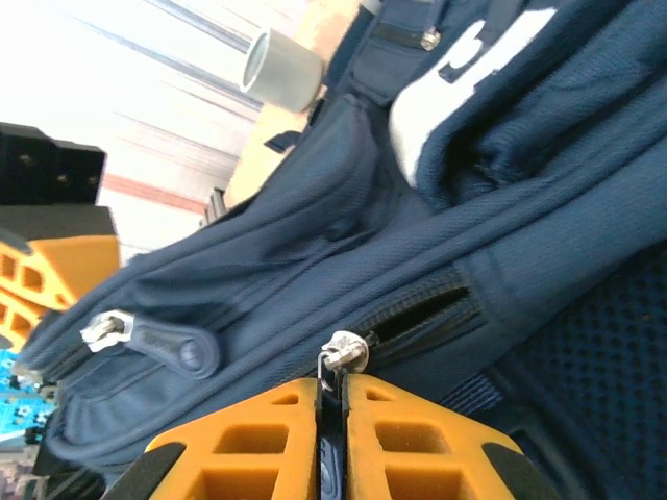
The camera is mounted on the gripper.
<question>The metal slider @ x=342, y=351 and the surface at x=213, y=170: which one is nearer to the camera?</question>
<answer>The metal slider @ x=342, y=351</answer>
<question>So how far away from us is the surface at x=36, y=130 in this picture?</question>
<answer>~19.8 cm</answer>
<question>Which is nearer in depth, the surface at x=286, y=422 or the surface at x=90, y=348?</question>
<answer>The surface at x=286, y=422</answer>
<question>At what distance from the camera does the surface at x=151, y=311 appear?</question>
<answer>~12.7 cm</answer>
<question>Tell me how far into the scene the surface at x=470, y=372 sits, measured from the camera.</question>
<answer>~12.8 cm</answer>
<question>Estimate the camera's range to the surface at x=312, y=202.</question>
<answer>~13.0 cm</answer>
